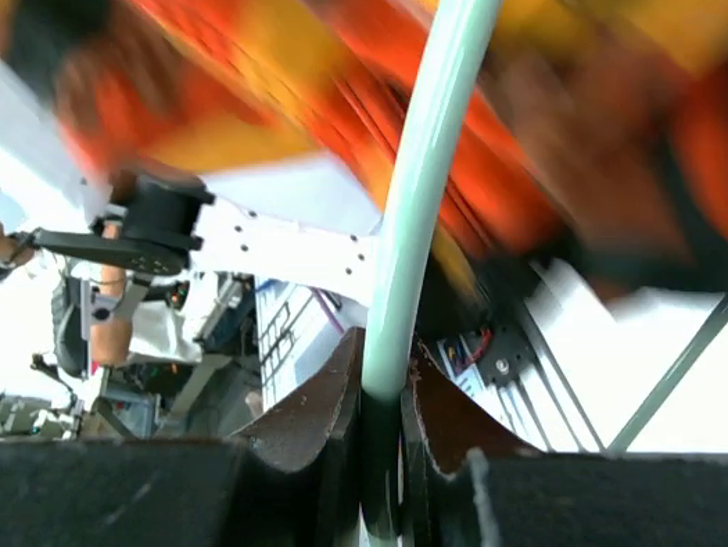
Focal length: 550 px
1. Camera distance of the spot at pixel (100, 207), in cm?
About 47.8 centimeters from the camera.
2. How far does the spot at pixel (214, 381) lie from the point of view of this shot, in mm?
About 3714 millimeters.
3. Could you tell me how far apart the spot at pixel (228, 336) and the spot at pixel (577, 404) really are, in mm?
The distance is about 1344 millimeters.
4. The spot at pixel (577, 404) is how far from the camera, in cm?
Around 49.8 centimeters.
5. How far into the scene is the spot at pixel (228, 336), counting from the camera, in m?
Approximately 1.692 meters.
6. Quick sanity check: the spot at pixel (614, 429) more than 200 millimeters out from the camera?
yep
